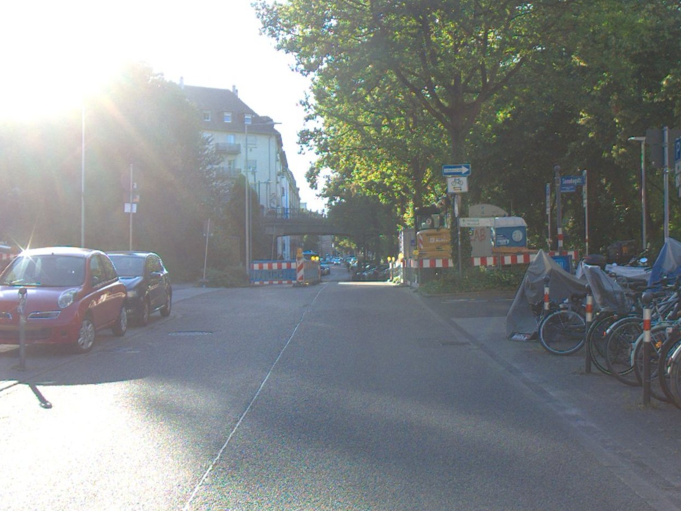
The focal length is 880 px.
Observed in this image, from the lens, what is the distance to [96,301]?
14.0 m

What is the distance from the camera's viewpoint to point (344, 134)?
39.6 m

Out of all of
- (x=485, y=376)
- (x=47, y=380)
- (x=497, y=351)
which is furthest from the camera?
(x=497, y=351)

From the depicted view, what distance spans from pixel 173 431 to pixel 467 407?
279 cm

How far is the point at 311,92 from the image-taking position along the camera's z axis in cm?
4032

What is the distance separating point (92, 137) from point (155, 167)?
3135 mm

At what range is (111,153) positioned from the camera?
42.8 metres

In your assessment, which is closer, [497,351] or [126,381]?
[126,381]

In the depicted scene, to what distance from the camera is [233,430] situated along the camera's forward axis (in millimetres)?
7387

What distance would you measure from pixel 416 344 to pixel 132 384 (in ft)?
16.3

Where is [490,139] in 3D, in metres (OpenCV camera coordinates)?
(6.38, -4.71, 37.11)

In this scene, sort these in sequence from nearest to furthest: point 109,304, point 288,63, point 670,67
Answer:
point 109,304 < point 288,63 < point 670,67

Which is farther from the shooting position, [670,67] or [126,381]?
[670,67]

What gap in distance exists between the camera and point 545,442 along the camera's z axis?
22.7 feet

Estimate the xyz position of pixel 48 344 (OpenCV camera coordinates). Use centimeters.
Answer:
(-424, 123, 1293)

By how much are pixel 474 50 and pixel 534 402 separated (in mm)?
16168

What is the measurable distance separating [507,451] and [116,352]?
8603 millimetres

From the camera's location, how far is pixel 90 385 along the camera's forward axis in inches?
410

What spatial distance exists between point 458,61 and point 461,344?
1050 cm

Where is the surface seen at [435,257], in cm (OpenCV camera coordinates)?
(301, 7, 2782)

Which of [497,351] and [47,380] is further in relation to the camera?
[497,351]

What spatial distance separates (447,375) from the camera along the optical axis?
412 inches

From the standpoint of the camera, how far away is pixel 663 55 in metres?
34.2
